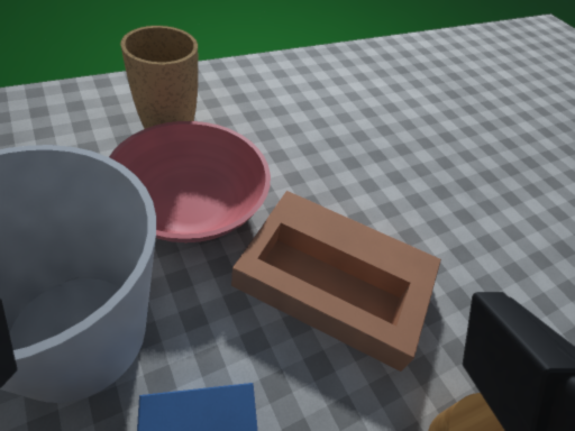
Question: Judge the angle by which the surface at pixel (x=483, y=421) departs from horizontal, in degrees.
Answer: 0°

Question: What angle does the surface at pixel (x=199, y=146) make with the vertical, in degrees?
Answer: 37°

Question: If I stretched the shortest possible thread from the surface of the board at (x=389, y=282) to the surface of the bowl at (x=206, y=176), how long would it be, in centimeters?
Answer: 0.8 cm

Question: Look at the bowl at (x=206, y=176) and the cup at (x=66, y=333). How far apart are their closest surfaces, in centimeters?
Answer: 1.5 cm

